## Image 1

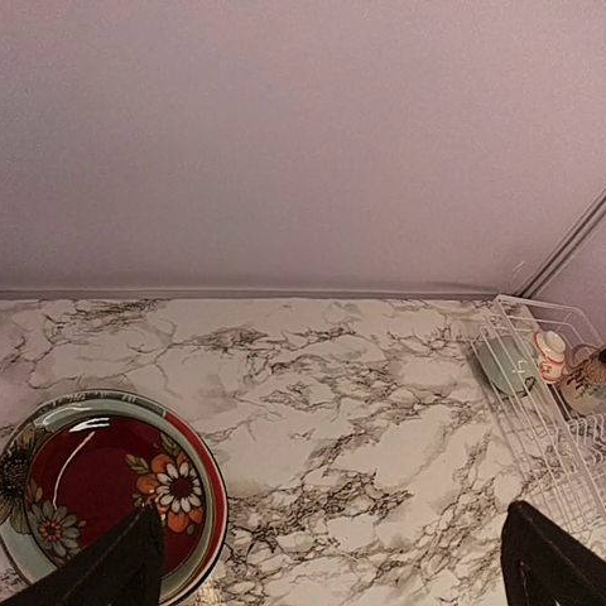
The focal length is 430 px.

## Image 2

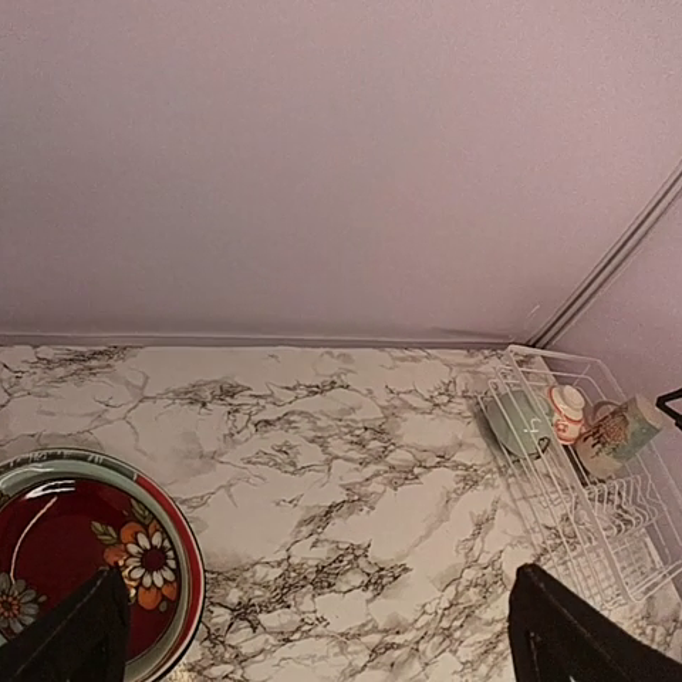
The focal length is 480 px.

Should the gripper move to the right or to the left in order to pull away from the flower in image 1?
Right
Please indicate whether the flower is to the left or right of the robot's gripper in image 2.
Left
